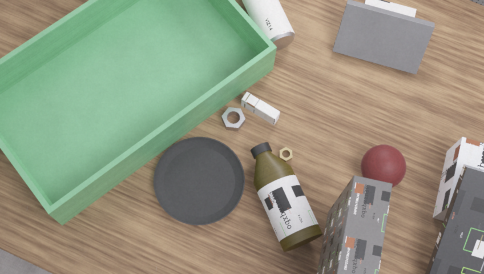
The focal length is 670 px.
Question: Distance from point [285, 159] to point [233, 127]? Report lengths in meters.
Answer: 0.093

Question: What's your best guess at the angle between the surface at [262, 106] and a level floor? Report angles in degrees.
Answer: 1

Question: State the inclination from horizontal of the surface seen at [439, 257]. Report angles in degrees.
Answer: 29

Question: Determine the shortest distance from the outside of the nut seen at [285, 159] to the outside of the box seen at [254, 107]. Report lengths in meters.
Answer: 0.042

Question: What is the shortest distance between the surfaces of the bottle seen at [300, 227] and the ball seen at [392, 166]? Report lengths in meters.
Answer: 0.093

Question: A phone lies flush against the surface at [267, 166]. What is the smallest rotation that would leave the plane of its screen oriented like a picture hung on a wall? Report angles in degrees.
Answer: 58

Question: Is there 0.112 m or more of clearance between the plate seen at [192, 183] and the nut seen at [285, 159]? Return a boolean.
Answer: false

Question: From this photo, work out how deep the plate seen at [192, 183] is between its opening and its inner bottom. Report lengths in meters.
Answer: 0.008

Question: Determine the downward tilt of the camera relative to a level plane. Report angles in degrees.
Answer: 72

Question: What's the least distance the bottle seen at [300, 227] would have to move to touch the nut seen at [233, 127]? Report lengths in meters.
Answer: 0.045

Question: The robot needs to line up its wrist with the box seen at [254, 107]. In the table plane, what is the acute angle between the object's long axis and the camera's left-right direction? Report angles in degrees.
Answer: 33

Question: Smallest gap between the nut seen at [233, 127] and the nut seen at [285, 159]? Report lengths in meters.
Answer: 0.071

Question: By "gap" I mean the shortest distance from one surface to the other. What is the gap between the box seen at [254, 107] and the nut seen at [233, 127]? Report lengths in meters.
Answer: 0.010

